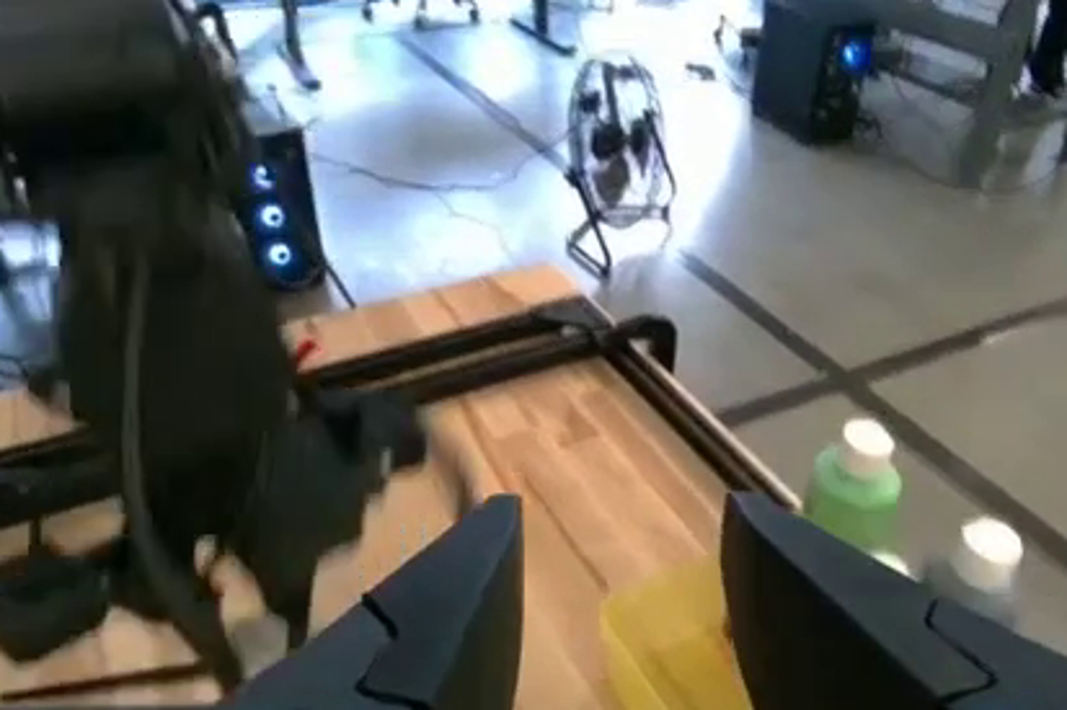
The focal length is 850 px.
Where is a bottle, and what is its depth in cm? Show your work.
Location: (851, 502)
Endpoints: (812, 476), (899, 490)
Size in the image = sqrt((899 - 812)^2 + (490 - 476)^2) = 88 px
Physical size ≈ 4.7 cm
Distance = focal length * physical size / size in the image = 850 * 4.7 / 88 = 45.4 cm
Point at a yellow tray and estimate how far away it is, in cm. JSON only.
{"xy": [673, 667], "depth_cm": 53.5}
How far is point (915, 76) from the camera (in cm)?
331.4
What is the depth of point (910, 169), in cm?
332.1
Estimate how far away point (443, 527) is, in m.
0.628
